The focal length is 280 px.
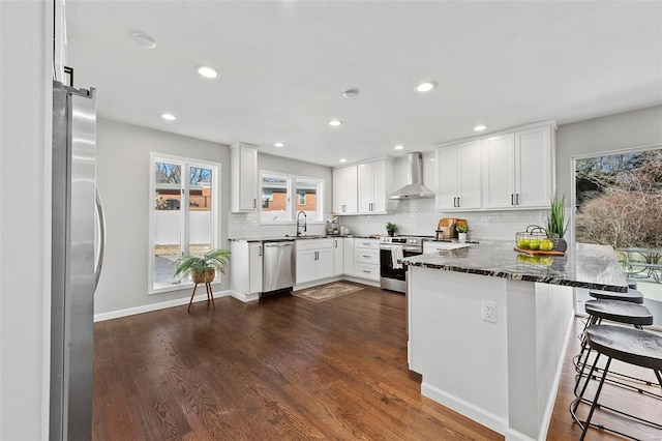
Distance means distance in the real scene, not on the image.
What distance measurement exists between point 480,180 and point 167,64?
13.3ft

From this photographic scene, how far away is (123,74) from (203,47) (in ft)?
2.99

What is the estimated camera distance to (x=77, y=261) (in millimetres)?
829

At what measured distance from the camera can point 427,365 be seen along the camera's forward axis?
1.92m

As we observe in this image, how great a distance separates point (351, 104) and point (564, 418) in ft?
10.0

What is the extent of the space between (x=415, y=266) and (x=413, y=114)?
2.10 metres

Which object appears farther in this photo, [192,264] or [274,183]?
[274,183]

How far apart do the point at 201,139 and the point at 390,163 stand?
340cm

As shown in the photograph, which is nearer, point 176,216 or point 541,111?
point 541,111

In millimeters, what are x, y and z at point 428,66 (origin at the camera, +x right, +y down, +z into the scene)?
(804, -1263, 2275)

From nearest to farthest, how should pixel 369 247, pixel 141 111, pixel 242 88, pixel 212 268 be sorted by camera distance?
pixel 242 88 → pixel 141 111 → pixel 212 268 → pixel 369 247

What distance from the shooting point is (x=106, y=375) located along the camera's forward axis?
85.7 inches

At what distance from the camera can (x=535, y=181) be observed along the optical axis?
11.8 ft

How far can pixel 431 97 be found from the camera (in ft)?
9.32

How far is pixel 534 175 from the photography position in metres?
3.60

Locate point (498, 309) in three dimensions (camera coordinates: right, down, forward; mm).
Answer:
(954, 505, 1580)

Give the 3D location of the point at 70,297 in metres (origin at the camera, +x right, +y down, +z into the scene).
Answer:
(-0.77, 0.23, 0.82)

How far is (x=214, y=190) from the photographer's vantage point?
14.5ft

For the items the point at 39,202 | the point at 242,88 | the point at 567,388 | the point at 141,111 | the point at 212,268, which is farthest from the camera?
the point at 212,268

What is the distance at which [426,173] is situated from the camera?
515 centimetres

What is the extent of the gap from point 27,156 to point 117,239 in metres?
3.57

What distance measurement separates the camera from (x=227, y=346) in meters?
2.68

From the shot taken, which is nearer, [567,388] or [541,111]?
[567,388]
